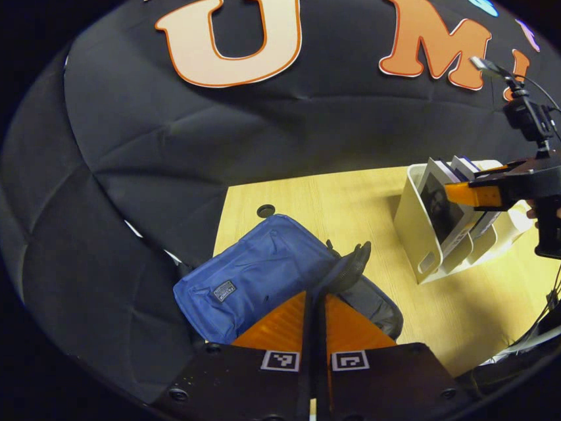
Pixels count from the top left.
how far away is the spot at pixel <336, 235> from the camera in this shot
I'd say 20.1 in.
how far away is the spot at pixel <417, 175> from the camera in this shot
I'd say 15.3 in.
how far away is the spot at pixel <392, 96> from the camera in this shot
I'd say 14.6 in.
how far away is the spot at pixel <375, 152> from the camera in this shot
I'd say 22.0 in.
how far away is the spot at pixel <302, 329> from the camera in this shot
I'd say 3.6 in.
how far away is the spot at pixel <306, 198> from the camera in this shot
I'd say 23.9 in.
